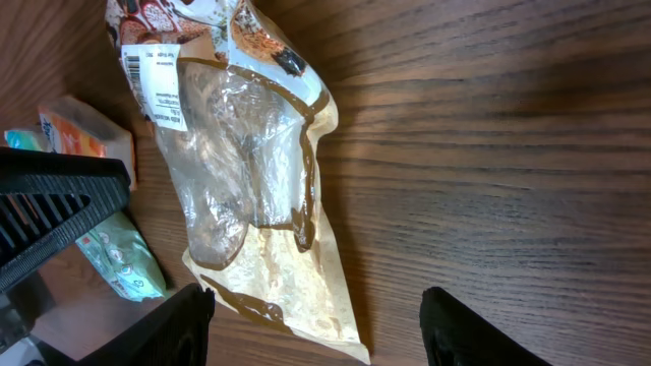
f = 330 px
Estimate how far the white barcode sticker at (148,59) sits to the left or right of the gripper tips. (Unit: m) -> Left: 0.084 m
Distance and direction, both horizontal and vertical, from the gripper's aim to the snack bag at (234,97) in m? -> Left: 0.038 m; up: 0.045 m
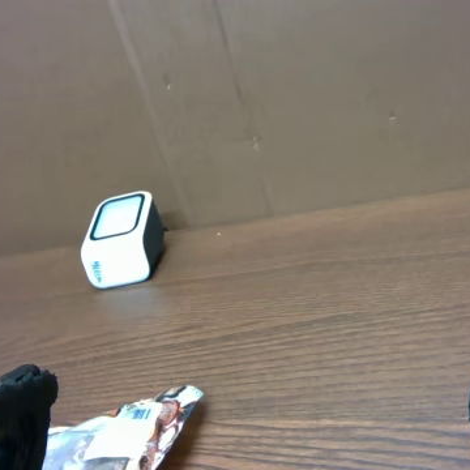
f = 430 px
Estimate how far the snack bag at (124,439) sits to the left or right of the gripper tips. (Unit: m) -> Left: 0.101 m
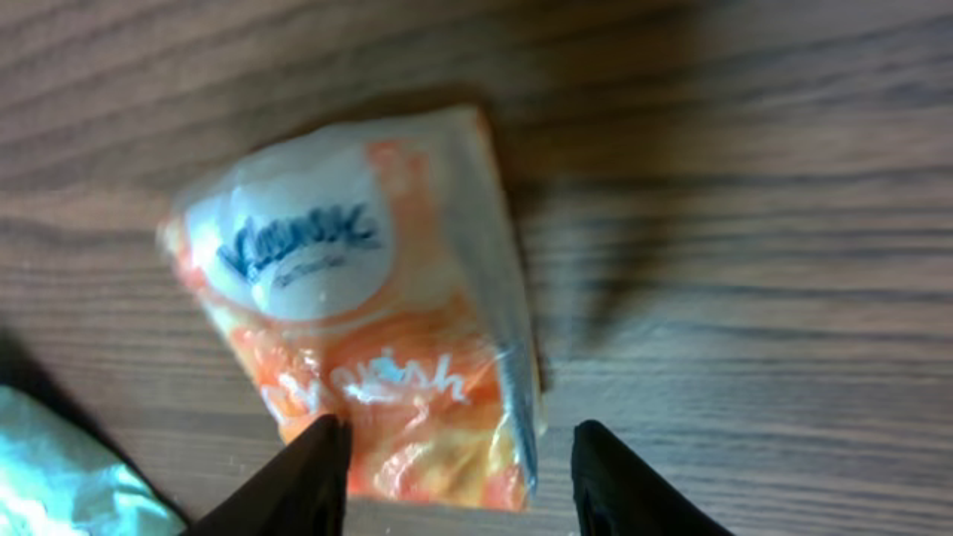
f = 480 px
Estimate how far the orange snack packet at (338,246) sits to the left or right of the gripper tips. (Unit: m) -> Left: 0.020 m
